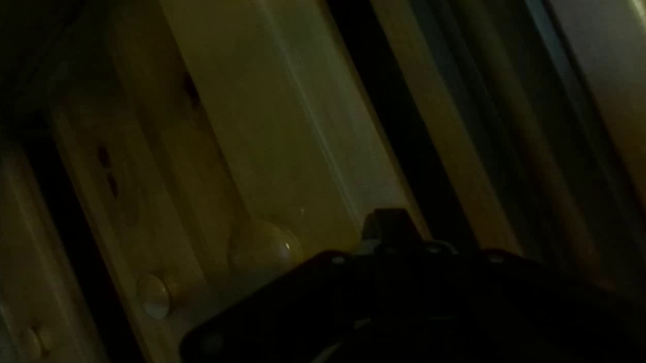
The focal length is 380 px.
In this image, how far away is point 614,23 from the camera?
0.148 m

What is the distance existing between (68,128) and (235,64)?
0.268 metres

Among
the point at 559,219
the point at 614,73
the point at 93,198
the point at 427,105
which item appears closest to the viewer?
the point at 614,73

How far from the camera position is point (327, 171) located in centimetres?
20.9

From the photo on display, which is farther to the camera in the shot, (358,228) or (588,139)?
(358,228)

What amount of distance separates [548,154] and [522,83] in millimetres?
36

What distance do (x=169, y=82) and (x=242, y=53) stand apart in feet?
0.313

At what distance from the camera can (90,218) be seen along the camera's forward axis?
40.9 cm

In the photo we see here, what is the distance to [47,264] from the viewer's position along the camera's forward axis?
1.399 ft

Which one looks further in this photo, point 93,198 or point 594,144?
point 93,198

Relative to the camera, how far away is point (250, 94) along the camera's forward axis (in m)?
0.227

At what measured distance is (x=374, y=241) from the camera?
0.460 feet

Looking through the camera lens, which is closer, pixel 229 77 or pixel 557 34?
pixel 557 34

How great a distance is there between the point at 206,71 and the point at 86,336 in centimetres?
36.2

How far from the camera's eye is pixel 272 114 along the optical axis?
0.221m

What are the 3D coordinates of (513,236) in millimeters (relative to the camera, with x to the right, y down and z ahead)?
(106, 31, 209)

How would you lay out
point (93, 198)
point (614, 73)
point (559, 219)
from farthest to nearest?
point (93, 198), point (559, 219), point (614, 73)

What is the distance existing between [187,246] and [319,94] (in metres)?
0.198

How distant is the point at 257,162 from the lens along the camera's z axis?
0.235 metres

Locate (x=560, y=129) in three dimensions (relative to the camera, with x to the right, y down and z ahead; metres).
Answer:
(0.109, -0.024, 0.172)

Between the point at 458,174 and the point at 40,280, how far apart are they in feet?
1.554

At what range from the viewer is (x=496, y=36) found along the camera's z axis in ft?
0.585

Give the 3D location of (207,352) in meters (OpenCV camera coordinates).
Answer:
(-0.026, 0.038, 0.083)
